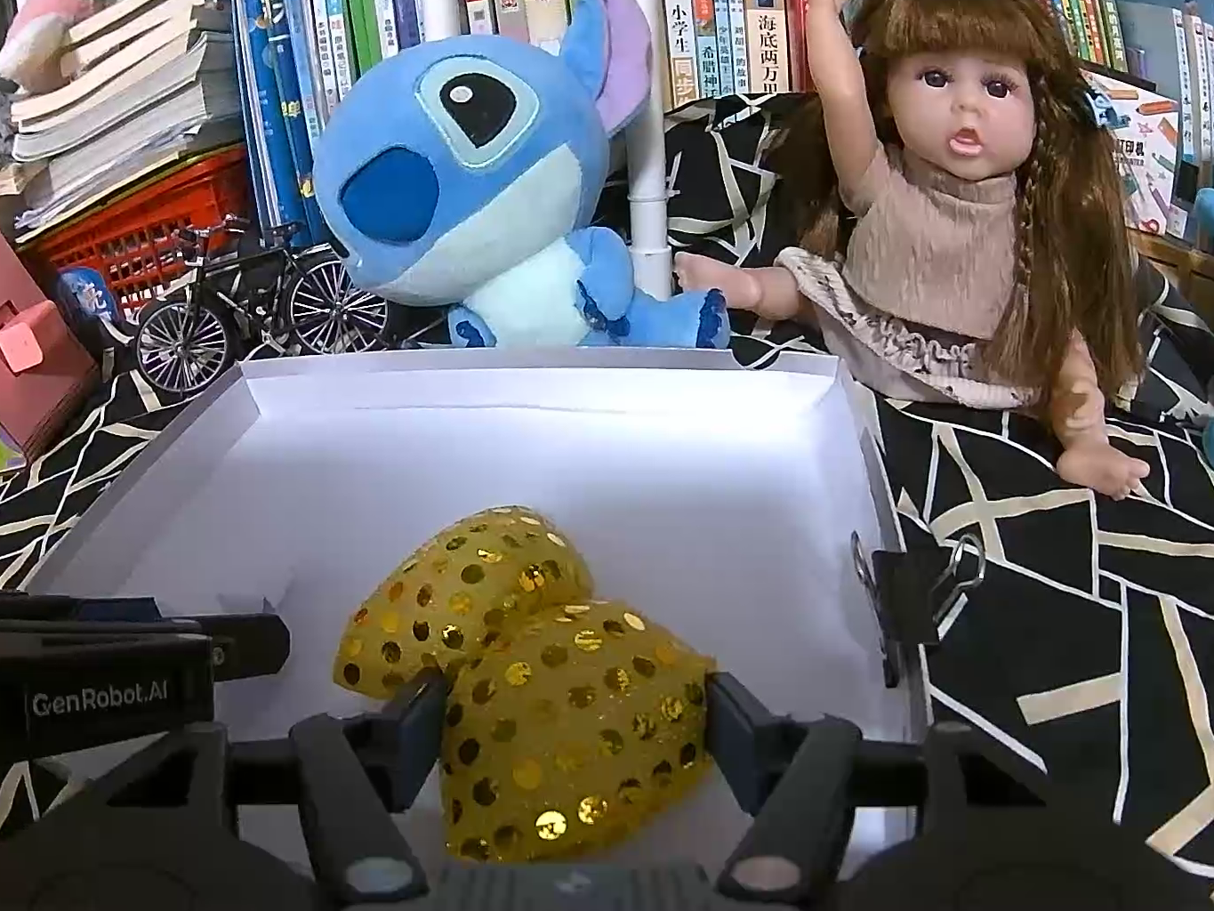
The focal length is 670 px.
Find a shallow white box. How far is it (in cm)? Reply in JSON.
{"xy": [708, 486], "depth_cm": 24.8}
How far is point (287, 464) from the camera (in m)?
0.290
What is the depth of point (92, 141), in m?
0.305
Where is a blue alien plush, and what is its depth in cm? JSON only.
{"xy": [461, 165], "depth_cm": 23.2}
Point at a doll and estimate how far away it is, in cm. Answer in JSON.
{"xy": [960, 261], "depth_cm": 24.9}
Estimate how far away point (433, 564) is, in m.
0.182
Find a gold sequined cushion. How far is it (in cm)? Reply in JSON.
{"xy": [495, 566], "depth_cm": 17.8}
